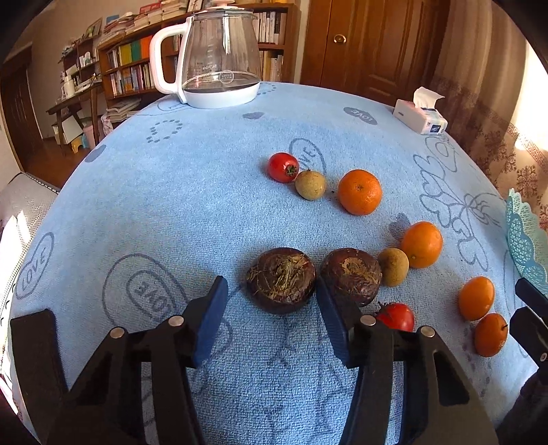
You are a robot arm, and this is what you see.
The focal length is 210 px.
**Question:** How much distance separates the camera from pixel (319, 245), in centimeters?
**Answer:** Roughly 15.4 cm from the viewpoint.

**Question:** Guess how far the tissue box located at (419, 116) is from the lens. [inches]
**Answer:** Depth: 12.7 in.

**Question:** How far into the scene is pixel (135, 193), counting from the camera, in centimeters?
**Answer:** Somewhere near 16.8 cm.

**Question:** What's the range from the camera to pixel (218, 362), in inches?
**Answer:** The camera is 3.8 in from pixel (218, 362).

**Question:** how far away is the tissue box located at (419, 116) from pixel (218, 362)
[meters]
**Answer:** Estimated: 0.514 m.

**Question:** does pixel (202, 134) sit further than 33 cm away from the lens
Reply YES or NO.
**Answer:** NO

